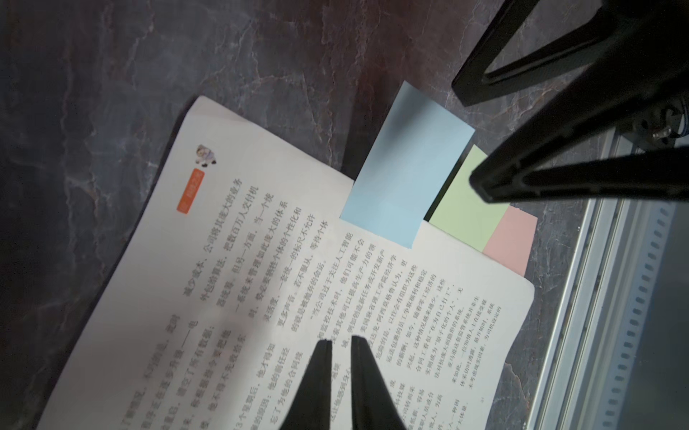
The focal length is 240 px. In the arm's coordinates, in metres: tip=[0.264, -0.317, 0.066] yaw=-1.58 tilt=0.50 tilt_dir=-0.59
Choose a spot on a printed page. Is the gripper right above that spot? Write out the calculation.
Printed page: pixel (245, 275)
Going straight down, the gripper lands at: (318, 298)
Offset right in the image ≈ -0.040 m
Offset up in the image ≈ 0.017 m
Image right, in the arm's axes = (cos(yaw), sin(yaw)) = (cos(-1.58), sin(-1.58)) = (-0.009, -1.000)
Image up, in the arm's axes = (-sin(yaw), cos(yaw)) = (1.000, -0.009)
Move = offset right * image right + offset up * image up = -0.040 * (-0.009, -1.000) + 0.017 * (1.000, -0.009) = (0.017, 0.040) m
Goal = tip + move = (0.264, -0.317) + (0.017, 0.040) = (0.281, -0.277) m
Length of the move = sqrt(0.017^2 + 0.040^2) = 0.043 m
Lined up (within 0.02 m)? 0.043 >= 0.02, so no
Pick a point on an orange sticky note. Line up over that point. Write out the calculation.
Orange sticky note: pixel (508, 247)
Going straight down, the gripper lands at: (318, 298)
Offset right in the image ≈ 0.152 m
Offset up in the image ≈ 0.018 m
Image right, in the arm's axes = (cos(yaw), sin(yaw)) = (cos(-1.58), sin(-1.58)) = (-0.009, -1.000)
Image up, in the arm's axes = (-sin(yaw), cos(yaw)) = (1.000, -0.009)
Move = offset right * image right + offset up * image up = 0.152 * (-0.009, -1.000) + 0.018 * (1.000, -0.009) = (0.017, -0.152) m
Goal = tip + move = (0.264, -0.317) + (0.017, -0.152) = (0.281, -0.469) m
Length of the move = sqrt(0.017^2 + (-0.152)^2) = 0.153 m
Lined up before the move (within 0.02 m)? 0.153 >= 0.02, so no
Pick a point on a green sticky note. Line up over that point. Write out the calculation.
Green sticky note: pixel (465, 217)
Going straight down, the gripper lands at: (318, 298)
Offset right in the image ≈ 0.105 m
Offset up in the image ≈ 0.042 m
Image right, in the arm's axes = (cos(yaw), sin(yaw)) = (cos(-1.58), sin(-1.58)) = (-0.009, -1.000)
Image up, in the arm's axes = (-sin(yaw), cos(yaw)) = (1.000, -0.009)
Move = offset right * image right + offset up * image up = 0.105 * (-0.009, -1.000) + 0.042 * (1.000, -0.009) = (0.041, -0.105) m
Goal = tip + move = (0.264, -0.317) + (0.041, -0.105) = (0.305, -0.422) m
Length of the move = sqrt(0.041^2 + (-0.105)^2) = 0.113 m
Lined up before the move (within 0.02 m)? 0.113 >= 0.02, so no
